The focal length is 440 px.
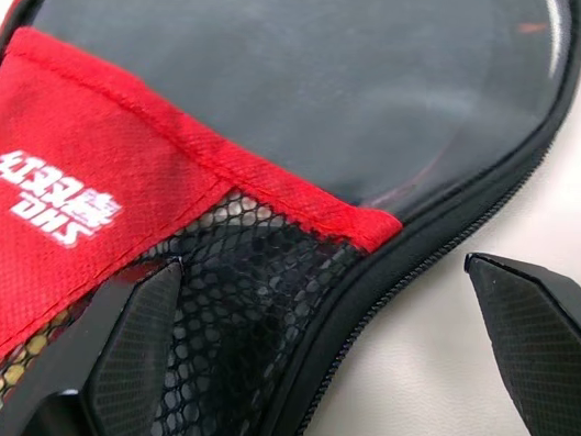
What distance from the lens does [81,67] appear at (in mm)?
119

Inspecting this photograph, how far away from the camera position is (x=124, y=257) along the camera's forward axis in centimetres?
9.8

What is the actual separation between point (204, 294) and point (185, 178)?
31 millimetres

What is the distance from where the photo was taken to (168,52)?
0.416 ft

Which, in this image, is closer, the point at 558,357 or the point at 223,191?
the point at 558,357

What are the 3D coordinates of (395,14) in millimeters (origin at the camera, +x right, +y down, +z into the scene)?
(33, -63, 138)

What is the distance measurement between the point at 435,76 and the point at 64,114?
0.334 feet

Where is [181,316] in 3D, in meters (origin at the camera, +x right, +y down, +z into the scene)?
(-0.024, 0.022, 0.094)

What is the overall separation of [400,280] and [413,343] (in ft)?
0.061

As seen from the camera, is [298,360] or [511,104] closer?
[298,360]

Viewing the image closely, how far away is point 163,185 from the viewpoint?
0.107 meters

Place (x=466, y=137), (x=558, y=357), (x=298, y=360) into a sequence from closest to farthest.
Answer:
(x=558, y=357) < (x=298, y=360) < (x=466, y=137)

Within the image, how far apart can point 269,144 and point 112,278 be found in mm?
52

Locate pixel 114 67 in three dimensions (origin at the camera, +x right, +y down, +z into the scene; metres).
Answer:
(-0.049, -0.042, 0.120)

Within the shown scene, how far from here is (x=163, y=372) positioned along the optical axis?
8.7 centimetres

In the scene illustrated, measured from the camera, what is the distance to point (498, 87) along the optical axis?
0.129 meters

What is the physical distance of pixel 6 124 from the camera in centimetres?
11.1

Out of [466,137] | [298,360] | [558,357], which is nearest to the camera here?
[558,357]

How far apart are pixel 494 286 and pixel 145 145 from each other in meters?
0.088

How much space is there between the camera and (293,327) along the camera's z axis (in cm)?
9.4

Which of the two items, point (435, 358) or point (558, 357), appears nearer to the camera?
point (558, 357)

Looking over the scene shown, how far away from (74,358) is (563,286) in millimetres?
81

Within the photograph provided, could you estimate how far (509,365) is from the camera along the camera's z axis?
85 millimetres
